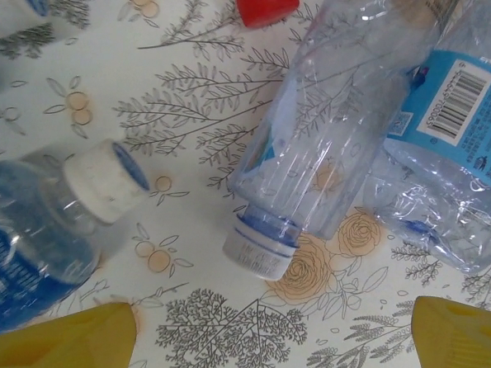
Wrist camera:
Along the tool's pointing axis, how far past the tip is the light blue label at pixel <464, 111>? 7.6 centimetres
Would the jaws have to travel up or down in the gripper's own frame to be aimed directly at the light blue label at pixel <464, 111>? up
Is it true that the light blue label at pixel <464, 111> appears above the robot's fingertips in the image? yes
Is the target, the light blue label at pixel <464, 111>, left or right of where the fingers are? right
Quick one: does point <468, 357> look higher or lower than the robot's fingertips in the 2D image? lower
